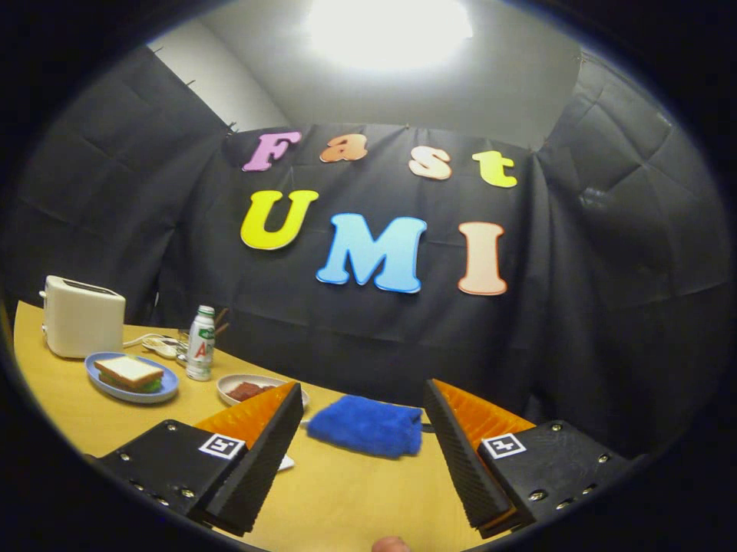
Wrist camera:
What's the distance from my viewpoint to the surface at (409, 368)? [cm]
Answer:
approximately 73.0 cm
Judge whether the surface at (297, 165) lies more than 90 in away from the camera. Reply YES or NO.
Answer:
NO
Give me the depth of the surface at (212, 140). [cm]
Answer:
approximately 100.8 cm
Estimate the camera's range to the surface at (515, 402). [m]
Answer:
approximately 0.643 m
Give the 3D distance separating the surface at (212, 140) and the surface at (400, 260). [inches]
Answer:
approximately 53.2 in
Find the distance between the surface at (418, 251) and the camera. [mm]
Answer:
approximately 828 mm
